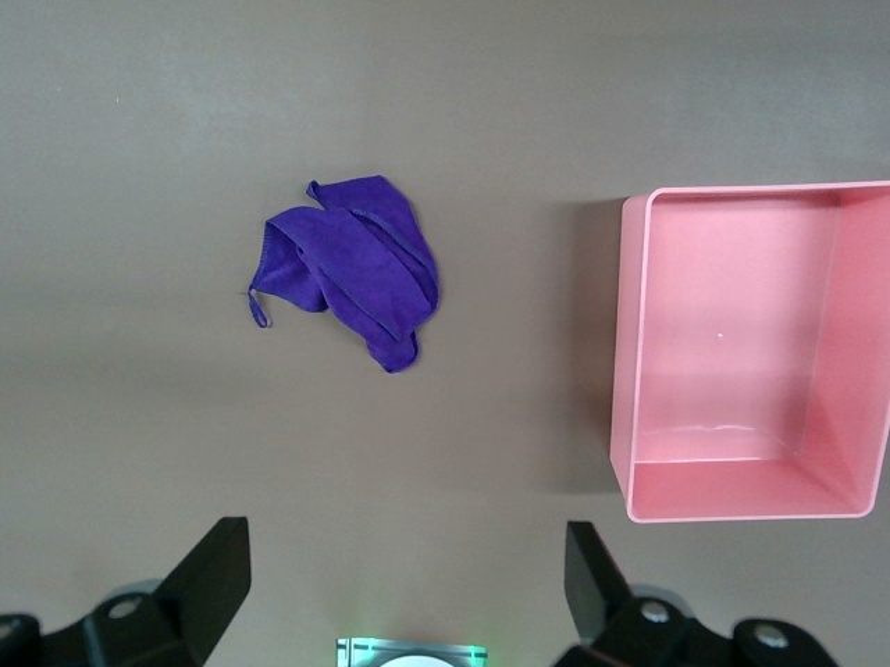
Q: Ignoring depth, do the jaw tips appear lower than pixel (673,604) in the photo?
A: no
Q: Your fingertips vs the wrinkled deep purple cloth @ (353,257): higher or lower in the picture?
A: lower
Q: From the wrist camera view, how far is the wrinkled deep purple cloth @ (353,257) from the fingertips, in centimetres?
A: approx. 40.0cm
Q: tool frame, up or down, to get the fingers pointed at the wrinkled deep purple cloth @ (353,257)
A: up
